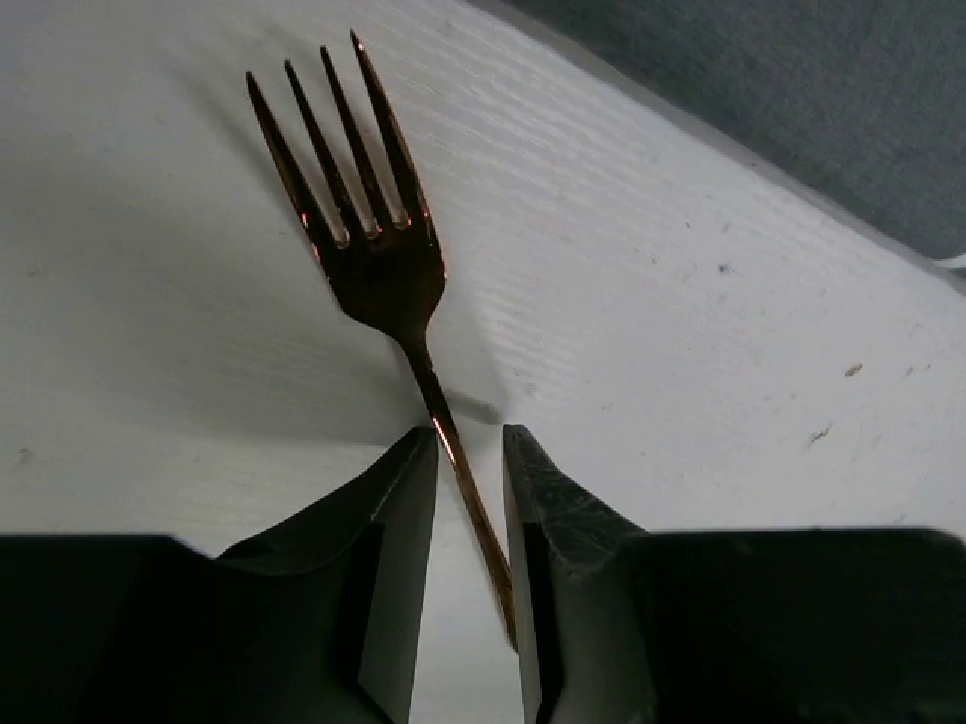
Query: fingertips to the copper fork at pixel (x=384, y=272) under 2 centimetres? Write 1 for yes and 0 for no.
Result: 0
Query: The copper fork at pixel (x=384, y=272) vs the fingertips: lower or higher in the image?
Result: higher
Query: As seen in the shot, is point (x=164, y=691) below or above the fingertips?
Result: below
